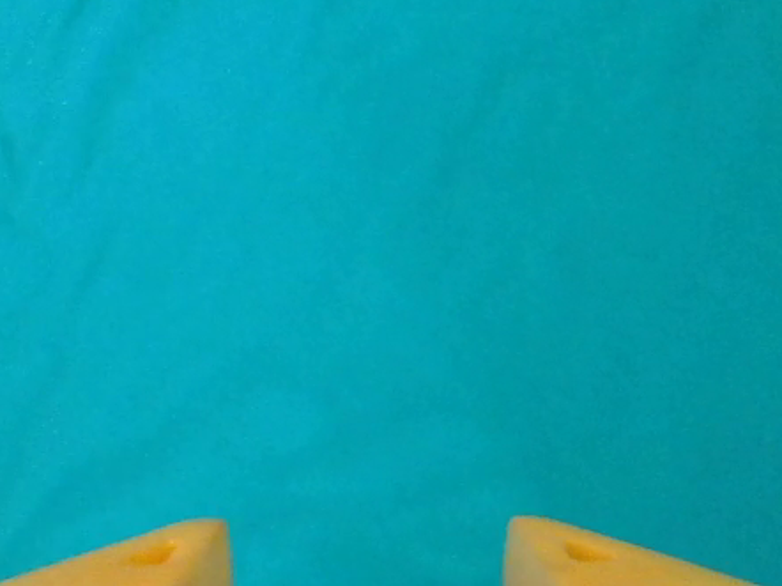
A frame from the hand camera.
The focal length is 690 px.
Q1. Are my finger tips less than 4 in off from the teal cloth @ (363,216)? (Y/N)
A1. N

